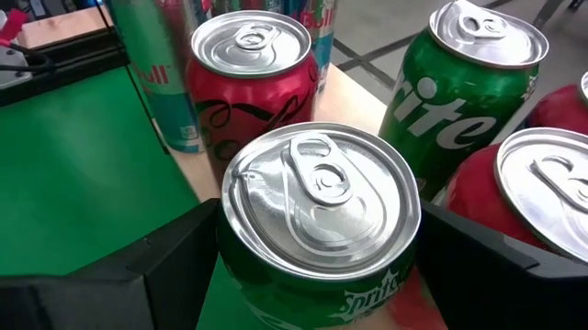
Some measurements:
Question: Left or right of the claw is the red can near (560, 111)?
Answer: Right.

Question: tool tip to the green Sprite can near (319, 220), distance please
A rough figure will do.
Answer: 1 inch.

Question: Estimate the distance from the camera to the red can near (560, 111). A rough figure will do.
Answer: 5 inches.

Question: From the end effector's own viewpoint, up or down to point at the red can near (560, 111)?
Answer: Up.

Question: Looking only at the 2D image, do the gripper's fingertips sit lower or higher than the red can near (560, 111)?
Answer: In the 2D image, the gripper's fingertips appear lower than the red can near (560, 111).

